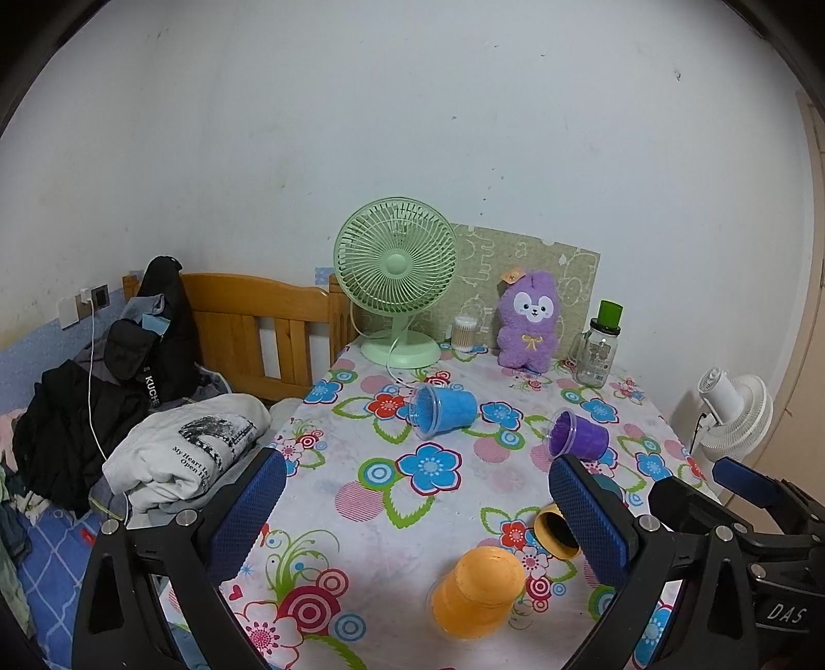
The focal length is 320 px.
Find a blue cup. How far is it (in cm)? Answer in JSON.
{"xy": [436, 410], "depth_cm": 41.7}
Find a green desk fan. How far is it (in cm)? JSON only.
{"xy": [396, 250], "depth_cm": 49.6}
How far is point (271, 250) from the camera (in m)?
0.733
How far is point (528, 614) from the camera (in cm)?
20.9
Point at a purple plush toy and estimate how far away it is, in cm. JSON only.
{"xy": [528, 305], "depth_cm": 64.3}
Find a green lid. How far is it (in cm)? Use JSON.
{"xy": [608, 317], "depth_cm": 56.6}
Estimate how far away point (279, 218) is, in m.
0.696
